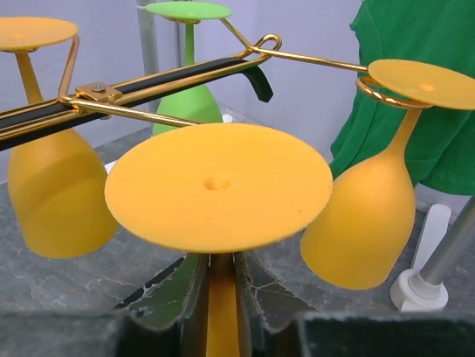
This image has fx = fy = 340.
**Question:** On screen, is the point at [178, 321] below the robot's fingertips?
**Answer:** Yes

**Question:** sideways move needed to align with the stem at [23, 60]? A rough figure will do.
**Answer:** Left: 5 in

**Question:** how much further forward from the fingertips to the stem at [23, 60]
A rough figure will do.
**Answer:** 5 in

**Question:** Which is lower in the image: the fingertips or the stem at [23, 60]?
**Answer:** The fingertips

